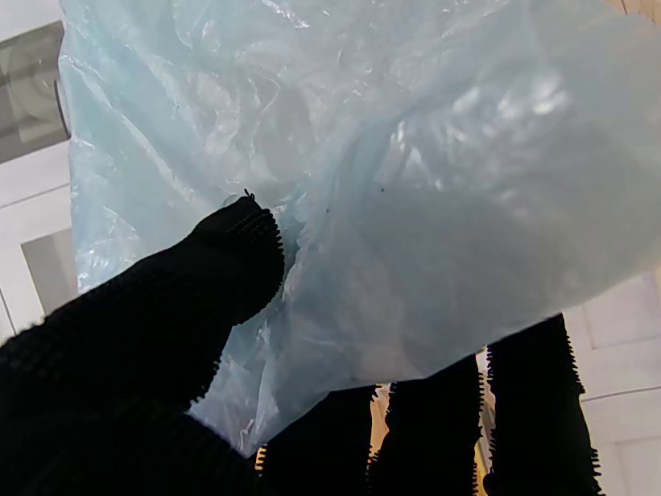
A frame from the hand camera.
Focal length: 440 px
true distance the surface at <45, 294> to the surface at <2, 245> = 7.5 centimeters
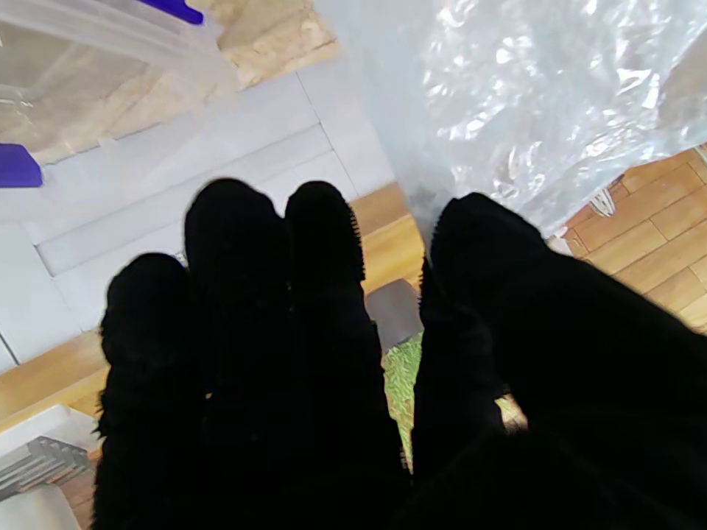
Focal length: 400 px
true distance the surface at <384, 305> to the surface at <78, 231> = 25.8 centimeters
